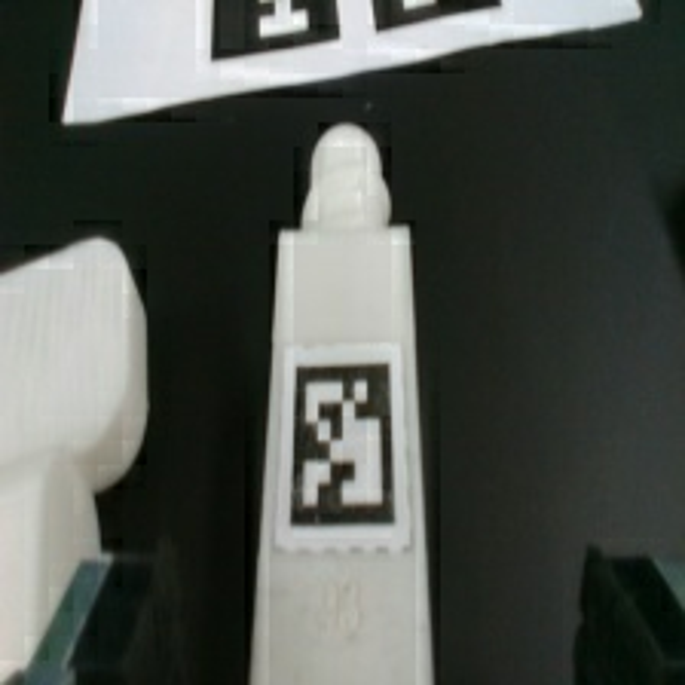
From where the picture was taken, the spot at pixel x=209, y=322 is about 5.5 inches away.
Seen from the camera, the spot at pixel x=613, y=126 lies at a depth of 6.3 inches.
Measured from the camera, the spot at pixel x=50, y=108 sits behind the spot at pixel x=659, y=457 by 2.0 inches.
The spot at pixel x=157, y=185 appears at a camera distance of 6.3 inches.
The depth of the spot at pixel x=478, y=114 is 6.5 inches.
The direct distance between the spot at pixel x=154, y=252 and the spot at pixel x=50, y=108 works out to 2.4 inches.
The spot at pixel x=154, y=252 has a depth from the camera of 5.9 inches.
